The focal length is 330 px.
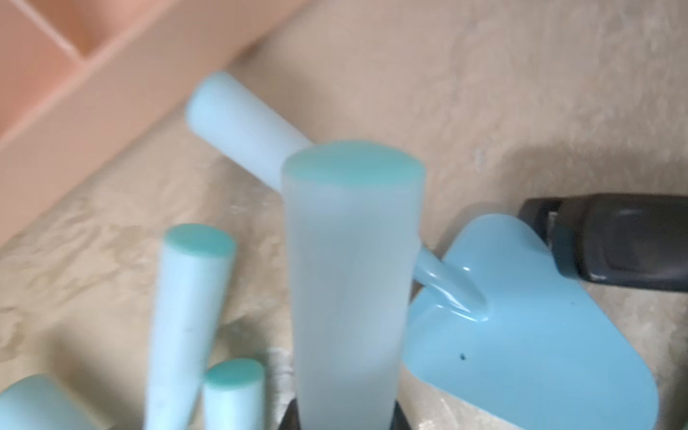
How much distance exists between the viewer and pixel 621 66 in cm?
14.1

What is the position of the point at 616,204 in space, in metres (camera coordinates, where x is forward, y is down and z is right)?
(0.104, -0.003, 0.086)

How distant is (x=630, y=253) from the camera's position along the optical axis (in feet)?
0.334

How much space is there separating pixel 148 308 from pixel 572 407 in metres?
0.194

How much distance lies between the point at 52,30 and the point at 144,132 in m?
0.056

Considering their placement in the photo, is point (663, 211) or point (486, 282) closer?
point (663, 211)

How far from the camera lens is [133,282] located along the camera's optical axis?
6.39 inches

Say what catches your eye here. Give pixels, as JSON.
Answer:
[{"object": "pale blue shovel", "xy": [351, 279]}]

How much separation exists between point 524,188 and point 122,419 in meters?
0.221

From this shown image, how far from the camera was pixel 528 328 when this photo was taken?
0.436 ft

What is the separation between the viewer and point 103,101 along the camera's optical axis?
12.8 cm

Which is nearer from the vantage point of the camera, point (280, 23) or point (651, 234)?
point (651, 234)

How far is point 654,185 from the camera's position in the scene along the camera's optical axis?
138 millimetres

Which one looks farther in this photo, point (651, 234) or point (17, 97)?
point (17, 97)

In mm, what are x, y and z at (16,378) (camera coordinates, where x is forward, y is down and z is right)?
(168, 82, -175)

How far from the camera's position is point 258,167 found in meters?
0.129

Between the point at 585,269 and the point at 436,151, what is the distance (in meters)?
0.071

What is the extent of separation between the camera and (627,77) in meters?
0.141
